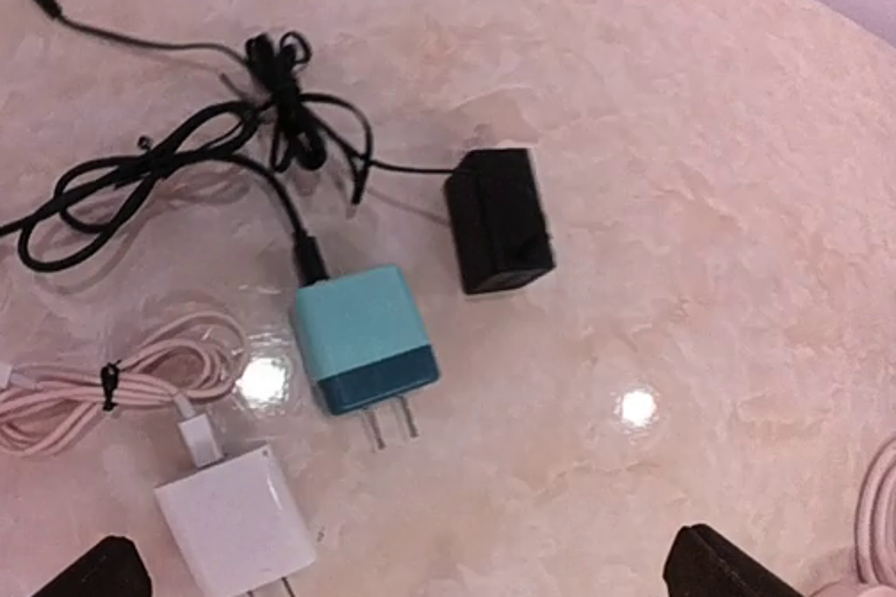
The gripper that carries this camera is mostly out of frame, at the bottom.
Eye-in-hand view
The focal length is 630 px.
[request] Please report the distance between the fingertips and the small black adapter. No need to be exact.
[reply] 15 centimetres
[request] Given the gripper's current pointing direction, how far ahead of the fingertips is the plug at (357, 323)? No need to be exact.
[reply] 12 centimetres
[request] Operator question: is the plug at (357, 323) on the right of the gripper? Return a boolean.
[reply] false
